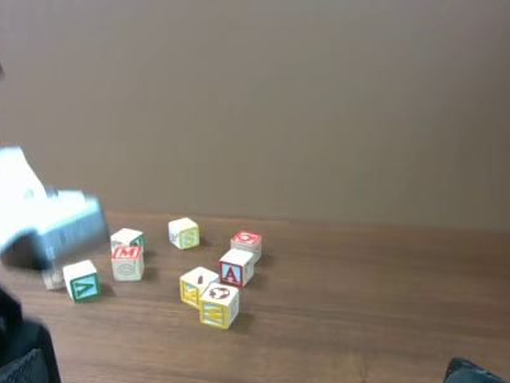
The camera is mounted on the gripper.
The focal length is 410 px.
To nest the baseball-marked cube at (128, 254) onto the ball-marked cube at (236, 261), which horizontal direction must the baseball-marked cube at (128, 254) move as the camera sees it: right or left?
right
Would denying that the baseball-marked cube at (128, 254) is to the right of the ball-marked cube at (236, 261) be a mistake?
no
